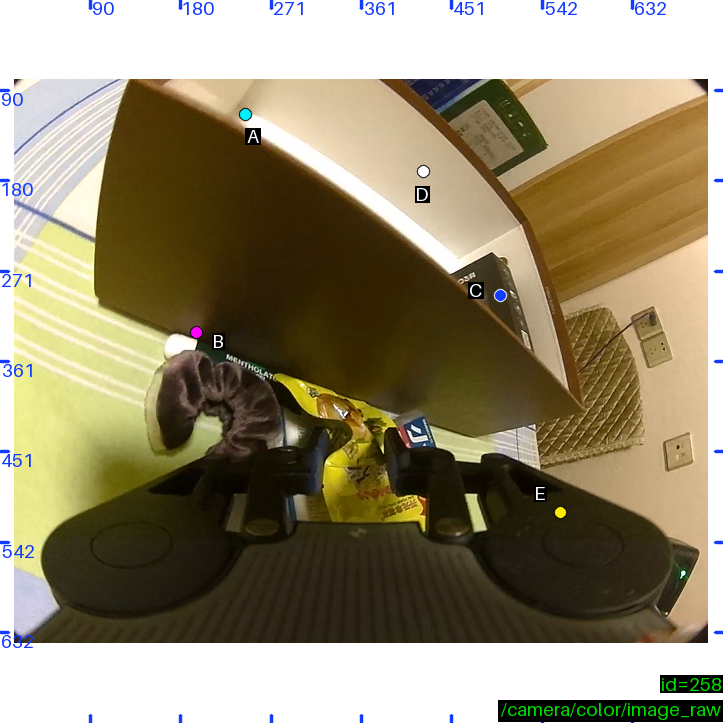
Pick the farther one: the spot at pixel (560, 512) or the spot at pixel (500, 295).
The spot at pixel (500, 295).
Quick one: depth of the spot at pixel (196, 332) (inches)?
5.6 inches.
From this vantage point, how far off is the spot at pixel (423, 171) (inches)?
11.7 inches.
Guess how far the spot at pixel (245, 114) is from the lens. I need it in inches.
9.2 inches.
